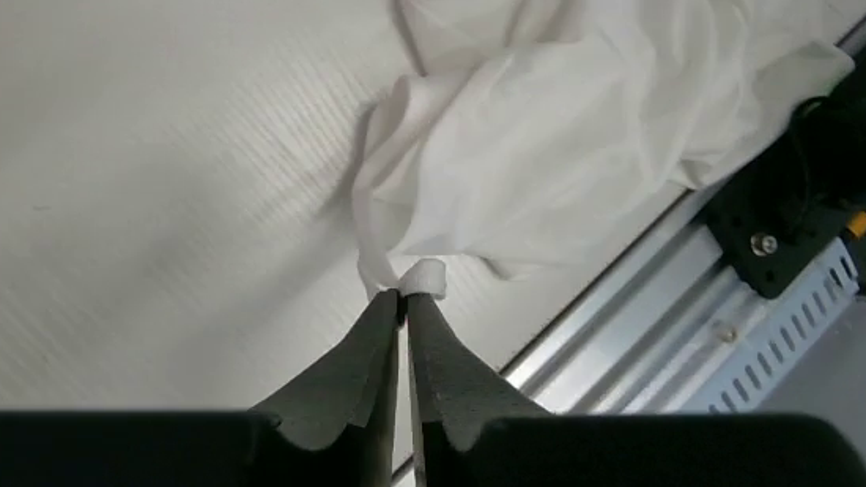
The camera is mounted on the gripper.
the white cloth located at (613,49) camera range	285 millimeters.
TCP lateral offset to the white cloth located at (613,49)	Right by 96 millimeters.
